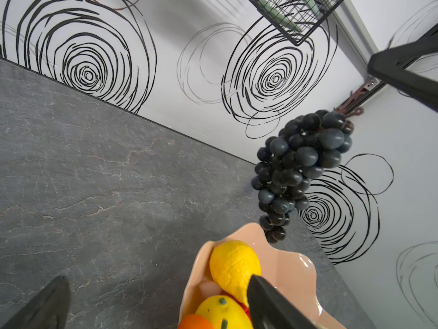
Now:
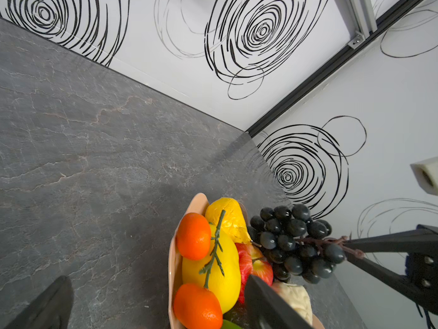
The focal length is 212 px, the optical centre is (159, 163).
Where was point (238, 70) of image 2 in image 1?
[255, 112]
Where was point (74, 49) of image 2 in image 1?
[109, 101]
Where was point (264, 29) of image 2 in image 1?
[276, 77]
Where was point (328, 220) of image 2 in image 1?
[361, 262]
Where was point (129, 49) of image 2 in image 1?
[155, 99]
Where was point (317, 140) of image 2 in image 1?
[341, 177]
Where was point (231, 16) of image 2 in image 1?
[245, 69]
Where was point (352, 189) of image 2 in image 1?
[384, 229]
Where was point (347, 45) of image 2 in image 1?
[362, 87]
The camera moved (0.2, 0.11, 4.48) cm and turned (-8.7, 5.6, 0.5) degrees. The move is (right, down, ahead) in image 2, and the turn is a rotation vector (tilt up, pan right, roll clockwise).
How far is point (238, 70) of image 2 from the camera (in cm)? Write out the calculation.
Match in image 1: (255, 112)
Lens distortion: small, but non-square pixels can throw off triangulation
Depth ≈ 61.7 cm
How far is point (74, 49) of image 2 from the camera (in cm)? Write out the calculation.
Match in image 1: (109, 101)
Lens distortion: small, but non-square pixels can throw off triangulation
Depth ≈ 44.6 cm
